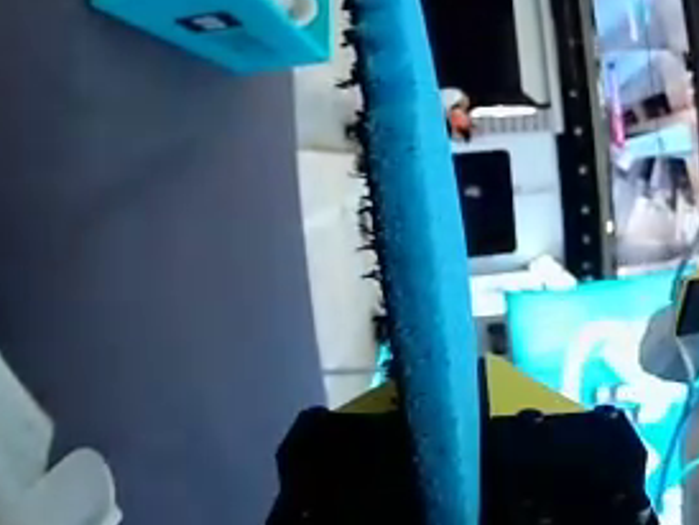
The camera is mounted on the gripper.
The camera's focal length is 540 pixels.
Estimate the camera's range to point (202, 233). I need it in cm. about 61.5 cm
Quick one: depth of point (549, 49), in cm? about 654.8 cm
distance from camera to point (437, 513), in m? about 0.069 m
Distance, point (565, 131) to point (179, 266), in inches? about 277.3 in
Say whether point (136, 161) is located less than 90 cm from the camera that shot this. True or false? true
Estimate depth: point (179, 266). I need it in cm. about 55.5 cm
